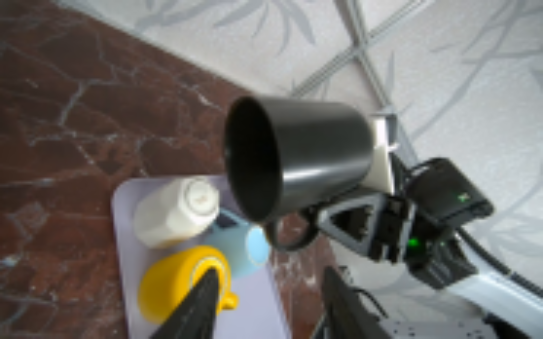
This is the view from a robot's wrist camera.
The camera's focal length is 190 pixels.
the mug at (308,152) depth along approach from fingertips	4.2 centimeters
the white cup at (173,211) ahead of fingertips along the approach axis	12.0 centimeters
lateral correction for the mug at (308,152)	right: 2.4 centimeters
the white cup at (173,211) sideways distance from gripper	left: 11.2 centimeters
